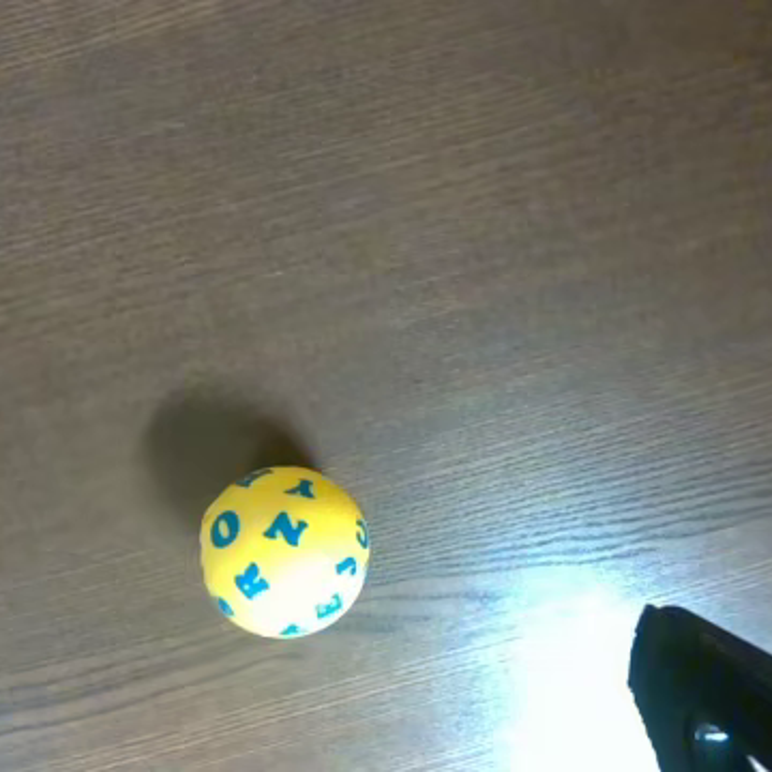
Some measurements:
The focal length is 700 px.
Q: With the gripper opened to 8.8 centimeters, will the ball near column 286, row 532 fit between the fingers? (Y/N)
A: Y
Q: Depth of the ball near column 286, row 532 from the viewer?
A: Its depth is about 24.6 centimeters.
